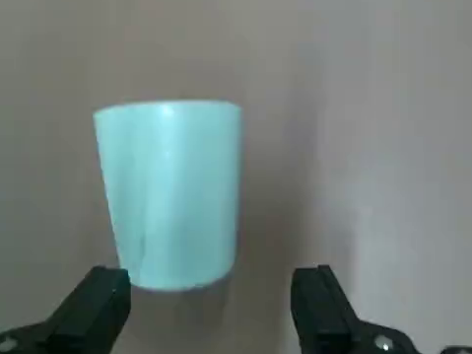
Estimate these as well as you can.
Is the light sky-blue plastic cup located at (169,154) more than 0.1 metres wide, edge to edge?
No.

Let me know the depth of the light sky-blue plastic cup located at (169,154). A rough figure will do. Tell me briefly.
Maybe 0.16 metres.

